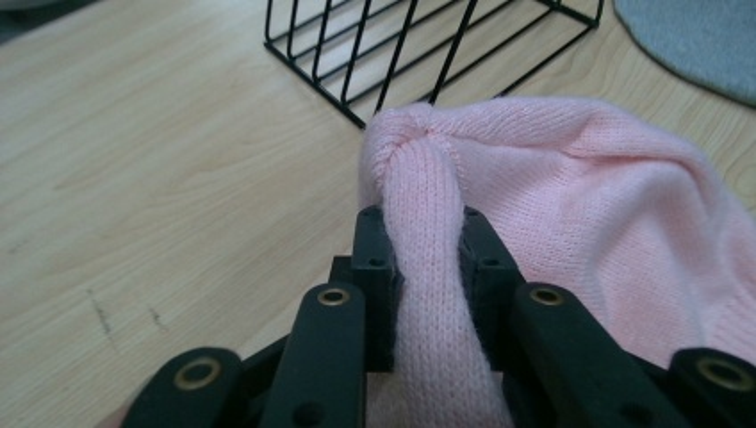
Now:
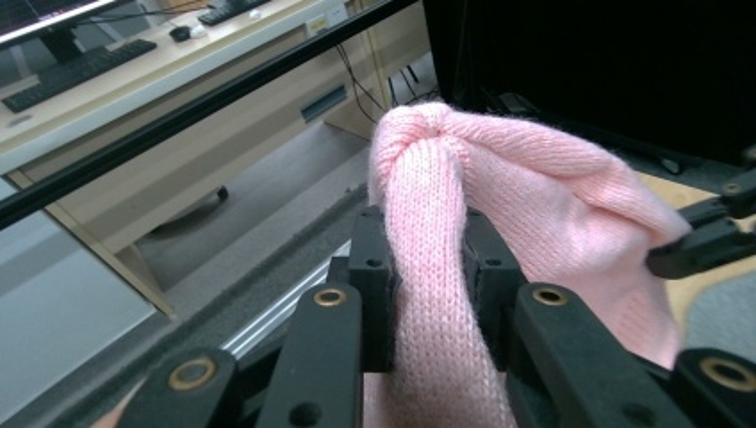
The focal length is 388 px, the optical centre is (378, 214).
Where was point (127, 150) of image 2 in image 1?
out of view
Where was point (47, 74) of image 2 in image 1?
out of view
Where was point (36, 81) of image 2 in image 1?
out of view
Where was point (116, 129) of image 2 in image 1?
out of view
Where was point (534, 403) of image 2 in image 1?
on the gripper
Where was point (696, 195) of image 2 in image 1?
out of view
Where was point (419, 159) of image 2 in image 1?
moved
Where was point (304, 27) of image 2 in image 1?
out of view
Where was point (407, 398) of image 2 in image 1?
moved
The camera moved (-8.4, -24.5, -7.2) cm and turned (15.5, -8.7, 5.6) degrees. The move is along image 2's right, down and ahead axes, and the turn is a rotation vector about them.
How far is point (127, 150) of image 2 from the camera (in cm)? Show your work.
In image 1: out of view, so can't triangulate
Depth by eye ≈ 80.6 cm
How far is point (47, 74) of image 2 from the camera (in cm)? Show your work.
In image 1: out of view, so can't triangulate
Depth by eye ≈ 125.0 cm
